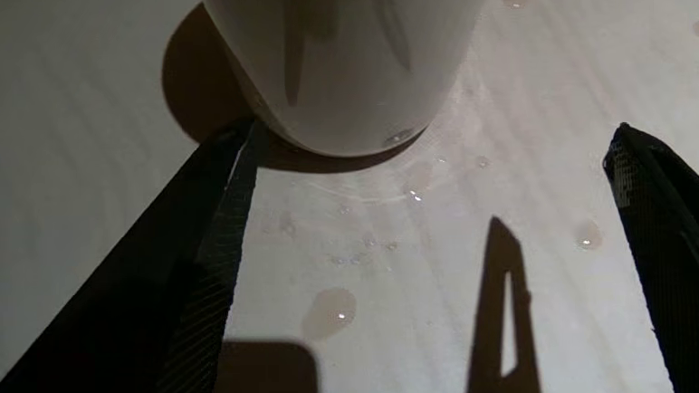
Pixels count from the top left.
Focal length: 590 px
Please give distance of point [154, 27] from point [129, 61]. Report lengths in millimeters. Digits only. 16
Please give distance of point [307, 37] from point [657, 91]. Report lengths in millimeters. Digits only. 140
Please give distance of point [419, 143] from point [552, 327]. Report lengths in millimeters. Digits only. 71
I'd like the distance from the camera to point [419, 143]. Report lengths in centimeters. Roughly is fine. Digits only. 19
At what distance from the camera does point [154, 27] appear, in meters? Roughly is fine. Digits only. 0.21
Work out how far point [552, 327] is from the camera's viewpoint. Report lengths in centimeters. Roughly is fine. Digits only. 17
